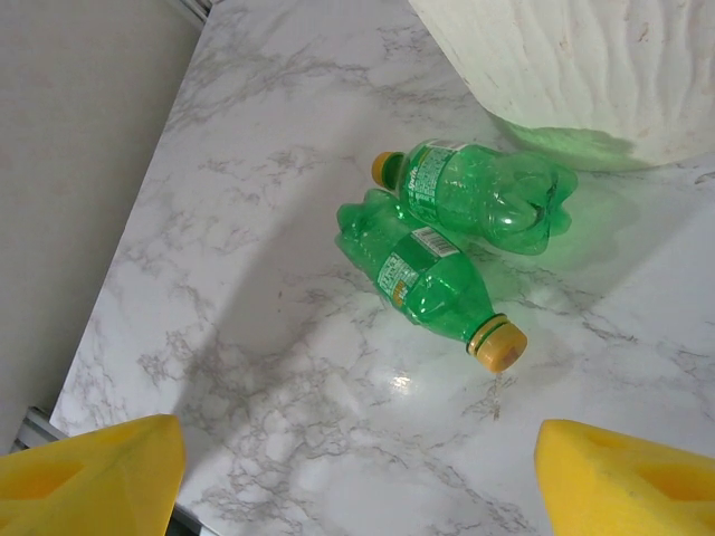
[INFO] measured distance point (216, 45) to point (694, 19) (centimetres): 68.4
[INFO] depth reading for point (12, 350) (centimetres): 60.5
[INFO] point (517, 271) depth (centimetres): 30.0
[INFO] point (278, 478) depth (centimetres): 35.3
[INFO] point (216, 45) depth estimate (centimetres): 69.4
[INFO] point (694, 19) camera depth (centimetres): 17.2
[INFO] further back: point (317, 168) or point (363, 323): point (317, 168)
